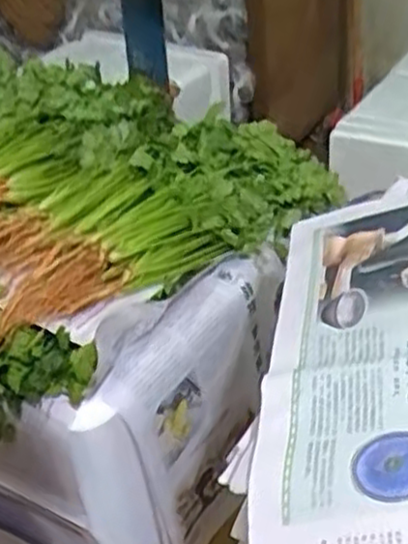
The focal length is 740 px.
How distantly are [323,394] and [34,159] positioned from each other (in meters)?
0.476

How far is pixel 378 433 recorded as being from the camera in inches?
14.91

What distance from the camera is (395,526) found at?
33.1 centimetres

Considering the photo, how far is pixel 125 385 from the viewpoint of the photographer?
592 mm

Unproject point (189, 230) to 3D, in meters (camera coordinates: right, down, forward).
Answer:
(-0.012, -0.037, 0.696)

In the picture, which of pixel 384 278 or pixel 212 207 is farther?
pixel 212 207

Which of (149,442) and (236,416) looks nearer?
(149,442)

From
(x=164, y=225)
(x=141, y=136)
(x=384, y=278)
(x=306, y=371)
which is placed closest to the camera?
(x=306, y=371)

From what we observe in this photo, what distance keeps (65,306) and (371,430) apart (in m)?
0.300

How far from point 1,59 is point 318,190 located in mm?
411

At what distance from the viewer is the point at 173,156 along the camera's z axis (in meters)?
0.767

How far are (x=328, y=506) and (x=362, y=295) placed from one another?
16.9 cm

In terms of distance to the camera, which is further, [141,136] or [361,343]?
[141,136]

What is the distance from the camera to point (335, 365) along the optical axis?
430 millimetres

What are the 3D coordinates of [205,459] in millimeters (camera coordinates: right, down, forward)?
(1, 180, 692)

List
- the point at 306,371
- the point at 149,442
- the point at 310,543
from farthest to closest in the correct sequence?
the point at 149,442, the point at 306,371, the point at 310,543

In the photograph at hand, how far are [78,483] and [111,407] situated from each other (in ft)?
0.223

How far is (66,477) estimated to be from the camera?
57.8 cm

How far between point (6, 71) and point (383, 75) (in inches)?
84.03

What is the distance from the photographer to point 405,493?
34.1 cm

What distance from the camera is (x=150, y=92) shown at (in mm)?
837

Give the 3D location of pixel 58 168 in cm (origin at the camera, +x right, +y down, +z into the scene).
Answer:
(-14.4, -10.0, 76.8)

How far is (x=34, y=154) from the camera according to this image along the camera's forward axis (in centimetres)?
79.0
